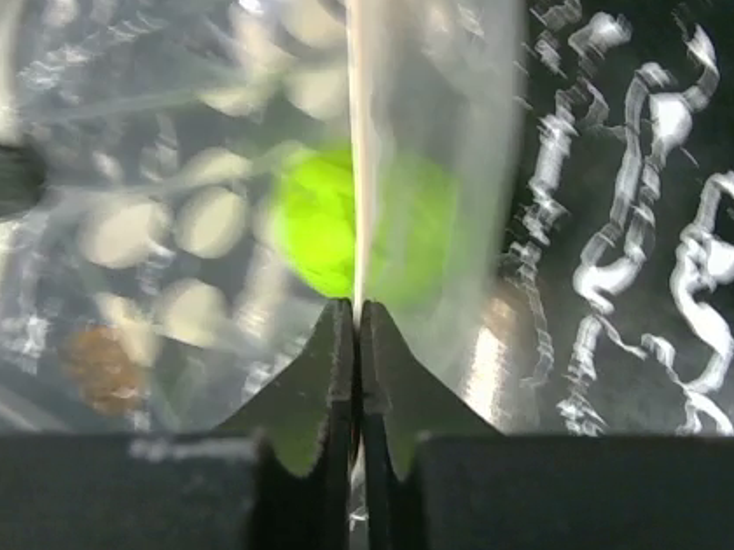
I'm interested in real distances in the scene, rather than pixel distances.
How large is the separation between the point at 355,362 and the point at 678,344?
0.717ft

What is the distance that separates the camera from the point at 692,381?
0.927 ft

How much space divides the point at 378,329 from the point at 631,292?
8.01 inches

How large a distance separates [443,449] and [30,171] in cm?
14.8

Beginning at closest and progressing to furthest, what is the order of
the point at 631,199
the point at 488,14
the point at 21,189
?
the point at 21,189 < the point at 631,199 < the point at 488,14

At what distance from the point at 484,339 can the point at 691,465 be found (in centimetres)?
30.1

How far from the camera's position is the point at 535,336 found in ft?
1.041

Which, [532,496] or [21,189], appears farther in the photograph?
[21,189]

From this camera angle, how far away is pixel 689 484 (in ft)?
0.109

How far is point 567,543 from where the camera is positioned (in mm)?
32

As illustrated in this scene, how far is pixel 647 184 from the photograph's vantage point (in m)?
0.286

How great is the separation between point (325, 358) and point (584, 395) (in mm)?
229

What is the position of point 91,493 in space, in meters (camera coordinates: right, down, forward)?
(-0.013, 0.010, 0.033)

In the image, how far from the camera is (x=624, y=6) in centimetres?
28.6

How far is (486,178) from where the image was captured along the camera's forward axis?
1.051 ft

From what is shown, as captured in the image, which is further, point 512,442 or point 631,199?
point 631,199

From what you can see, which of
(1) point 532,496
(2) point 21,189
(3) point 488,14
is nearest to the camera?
(1) point 532,496

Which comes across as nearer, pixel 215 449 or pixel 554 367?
pixel 215 449

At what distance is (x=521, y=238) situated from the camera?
0.318 m

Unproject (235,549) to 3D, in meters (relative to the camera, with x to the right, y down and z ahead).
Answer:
(-0.006, 0.013, 0.033)

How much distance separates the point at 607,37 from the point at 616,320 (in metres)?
0.123

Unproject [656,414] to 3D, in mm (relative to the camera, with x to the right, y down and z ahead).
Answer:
(122, 58, 291)

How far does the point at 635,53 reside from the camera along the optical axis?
285 millimetres
